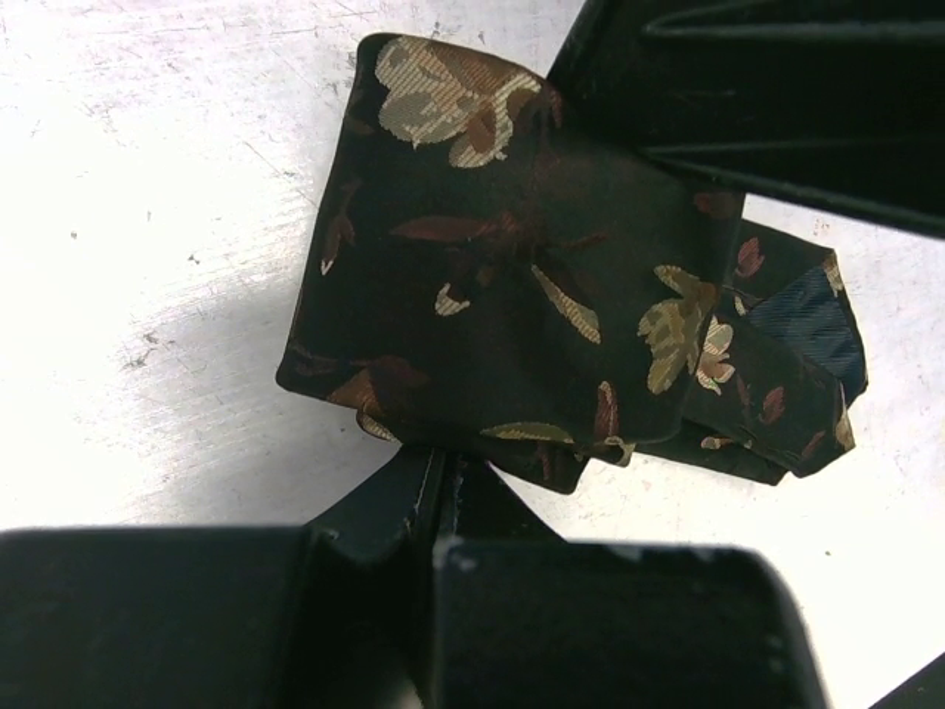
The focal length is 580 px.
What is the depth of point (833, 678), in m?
0.22
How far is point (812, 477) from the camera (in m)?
0.21
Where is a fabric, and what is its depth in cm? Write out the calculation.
Pixel: (517, 288)
Edges: (534, 481), (633, 153)
Apparent span = sqrt((633 - 534)**2 + (481 - 153)**2) = 343 px
Actual span ~ 6.7 cm
Depth = focal length * actual span / apparent span = 580 * 6.7 / 343 = 11.3 cm
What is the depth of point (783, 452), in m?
0.18
